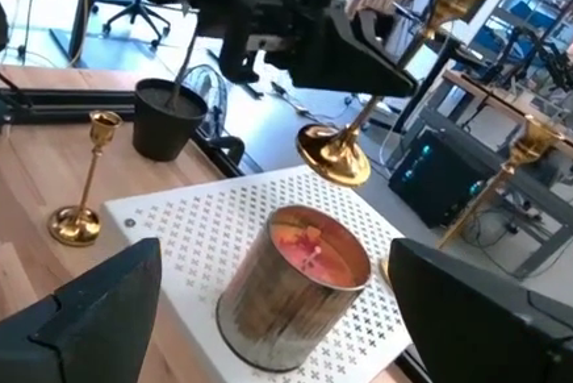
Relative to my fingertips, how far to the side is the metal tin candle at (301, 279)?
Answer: Right 2.2 centimetres.
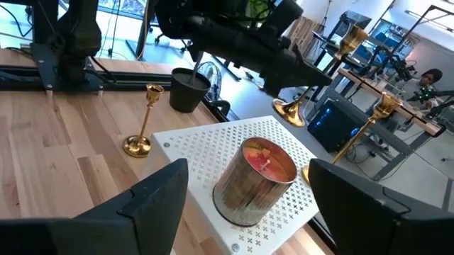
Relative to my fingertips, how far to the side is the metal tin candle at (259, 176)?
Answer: Right 1.9 centimetres.
